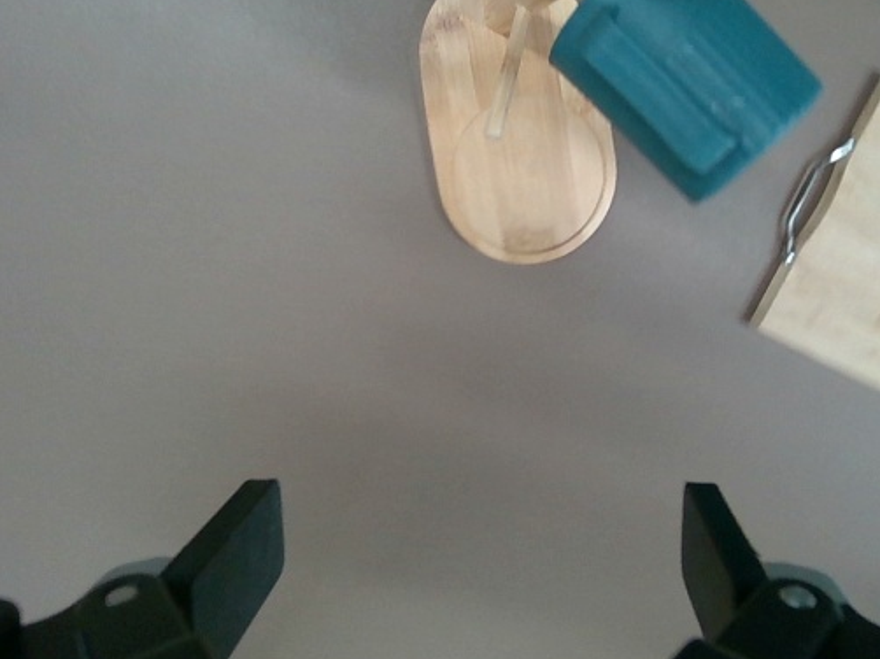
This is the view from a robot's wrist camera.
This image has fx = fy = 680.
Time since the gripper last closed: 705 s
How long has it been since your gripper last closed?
705 s
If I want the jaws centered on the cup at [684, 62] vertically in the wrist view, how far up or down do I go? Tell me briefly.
It's 13.1 cm up.
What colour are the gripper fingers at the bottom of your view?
Your gripper fingers are black.
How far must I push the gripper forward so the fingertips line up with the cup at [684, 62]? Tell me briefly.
About 10.6 cm.
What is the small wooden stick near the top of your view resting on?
A wooden board
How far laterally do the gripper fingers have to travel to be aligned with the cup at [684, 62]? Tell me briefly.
Estimate: 7.1 cm to the right.
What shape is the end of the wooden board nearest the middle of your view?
Rounded
